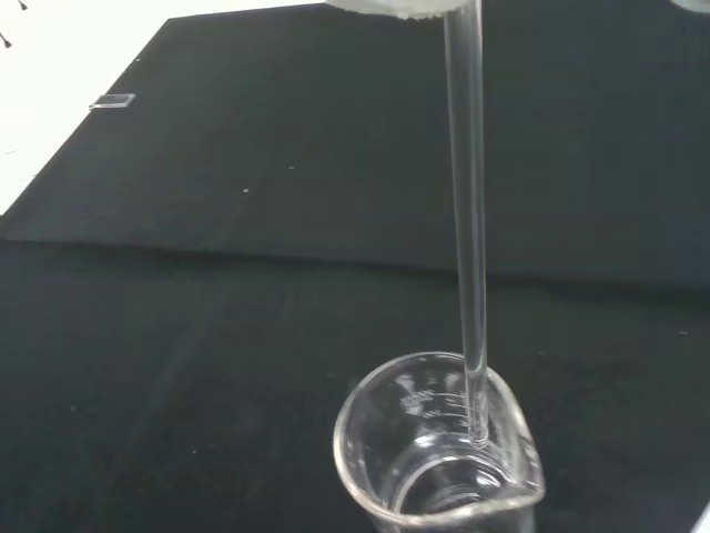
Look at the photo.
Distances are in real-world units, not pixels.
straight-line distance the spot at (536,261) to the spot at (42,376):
32.4 cm
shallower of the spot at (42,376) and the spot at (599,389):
the spot at (599,389)
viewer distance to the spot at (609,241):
40.5 cm
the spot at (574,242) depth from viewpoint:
41.1 cm
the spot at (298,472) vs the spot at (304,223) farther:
the spot at (304,223)
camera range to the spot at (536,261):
40.8 cm
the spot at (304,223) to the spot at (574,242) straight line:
18.3 cm
